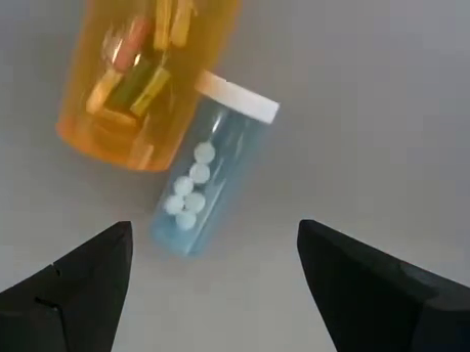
- jaw alignment to the orange bottle at 139,76: left 2.7 centimeters, up 5.0 centimeters
- the blue bottle at 202,175 lateral position vs fingertips: left 0.7 centimeters
- remaining stroke from the gripper tips to the blue bottle at 202,175: 2.5 centimeters
- jaw tips to the orange bottle at 139,76 forward along the gripper's axis: 1.3 centimeters
